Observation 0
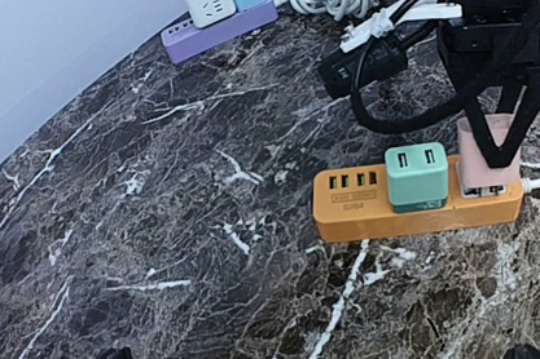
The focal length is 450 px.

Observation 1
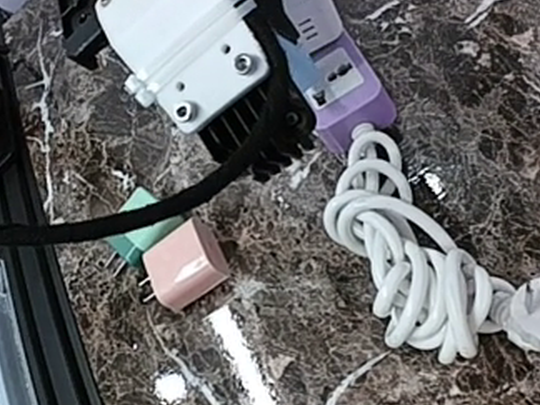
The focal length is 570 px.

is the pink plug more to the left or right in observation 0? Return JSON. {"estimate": "right"}
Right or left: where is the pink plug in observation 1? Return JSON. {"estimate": "left"}
